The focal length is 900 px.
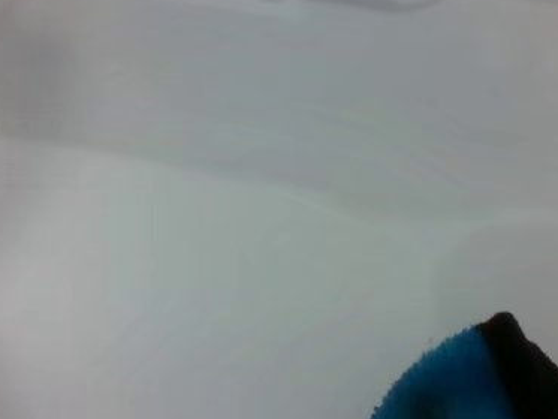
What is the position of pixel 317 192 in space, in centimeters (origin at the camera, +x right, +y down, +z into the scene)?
(1.1, -0.5, 25.1)

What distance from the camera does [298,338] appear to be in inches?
8.96

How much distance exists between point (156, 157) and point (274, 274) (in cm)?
5.2

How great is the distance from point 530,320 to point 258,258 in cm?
7.2

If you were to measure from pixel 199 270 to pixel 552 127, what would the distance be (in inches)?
4.22

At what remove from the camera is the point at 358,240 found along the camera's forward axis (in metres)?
0.242

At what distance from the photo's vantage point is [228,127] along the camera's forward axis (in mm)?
265

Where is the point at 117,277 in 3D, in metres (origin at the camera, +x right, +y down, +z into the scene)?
(-0.043, 0.018, 0.241)

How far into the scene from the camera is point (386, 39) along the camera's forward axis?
28.0 centimetres

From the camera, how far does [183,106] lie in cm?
27.0

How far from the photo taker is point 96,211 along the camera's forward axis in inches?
9.94

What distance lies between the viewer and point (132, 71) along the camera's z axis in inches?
10.94

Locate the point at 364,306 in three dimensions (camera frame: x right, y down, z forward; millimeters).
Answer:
(22, 25, 231)

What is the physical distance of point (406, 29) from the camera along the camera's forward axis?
0.282m

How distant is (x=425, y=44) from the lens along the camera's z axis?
0.911ft

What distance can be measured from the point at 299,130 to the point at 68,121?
6.8 centimetres

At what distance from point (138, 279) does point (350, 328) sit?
0.058 metres

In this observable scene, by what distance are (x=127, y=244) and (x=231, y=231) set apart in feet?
0.092
